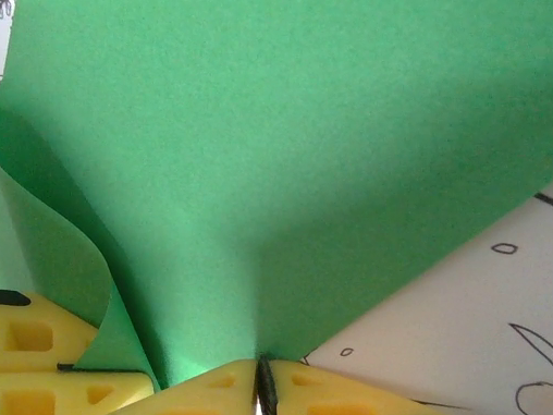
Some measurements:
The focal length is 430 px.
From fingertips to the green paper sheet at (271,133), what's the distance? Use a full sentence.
The gap from the gripper tips to the green paper sheet at (271,133) is around 0.054 m.
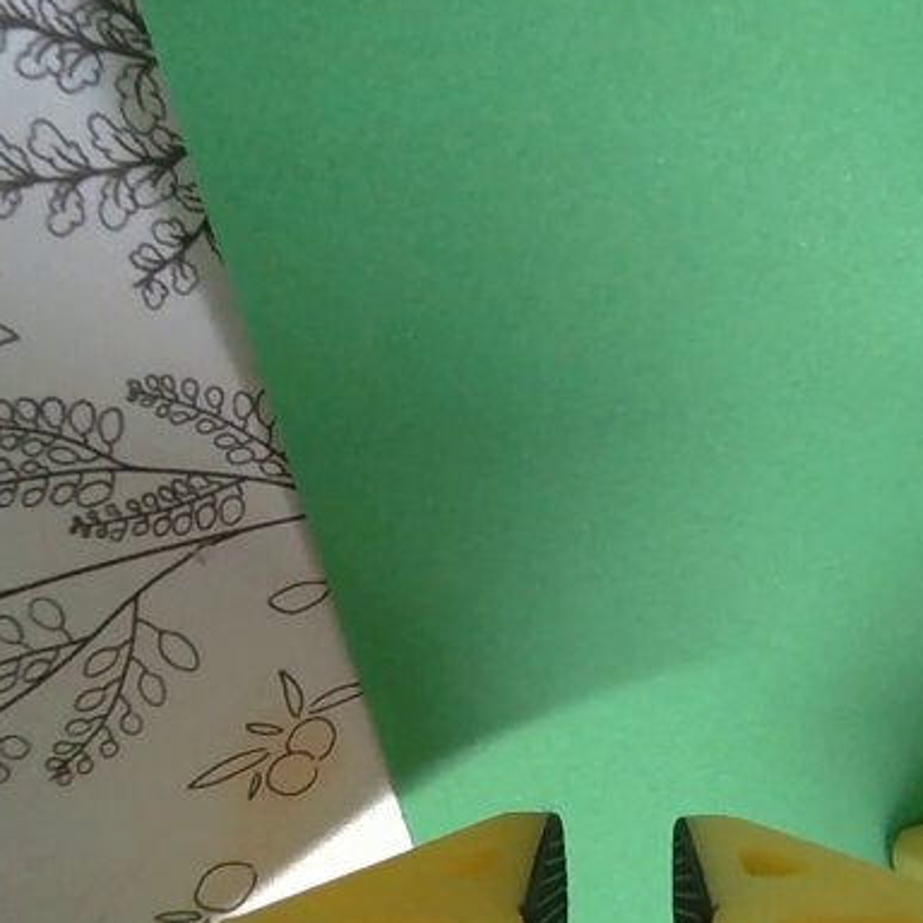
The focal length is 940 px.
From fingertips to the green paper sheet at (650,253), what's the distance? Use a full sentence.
The gap from the gripper tips to the green paper sheet at (650,253) is around 0.062 m.
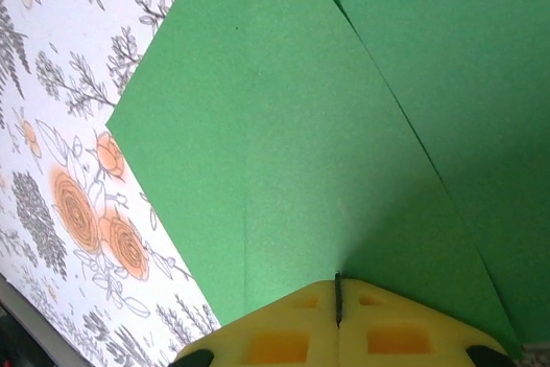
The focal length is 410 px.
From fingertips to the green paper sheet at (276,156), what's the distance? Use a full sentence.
The gap from the gripper tips to the green paper sheet at (276,156) is around 0.036 m.
